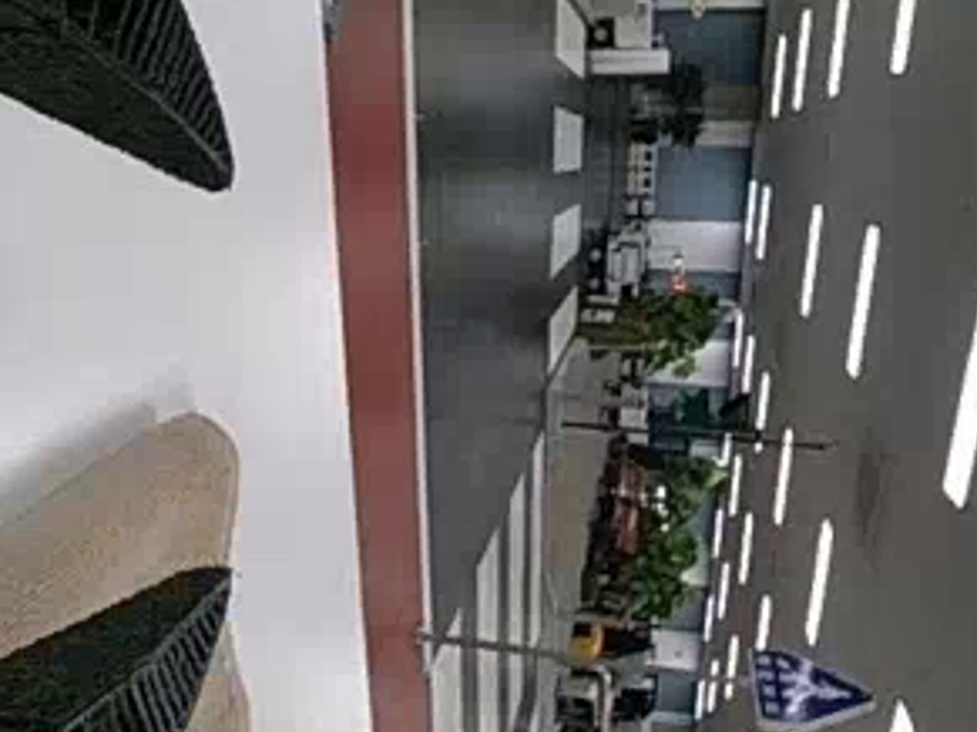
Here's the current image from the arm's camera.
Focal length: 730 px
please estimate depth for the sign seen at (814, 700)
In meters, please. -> 2.981 m from the camera.
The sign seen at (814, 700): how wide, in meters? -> Maybe 0.471 m.
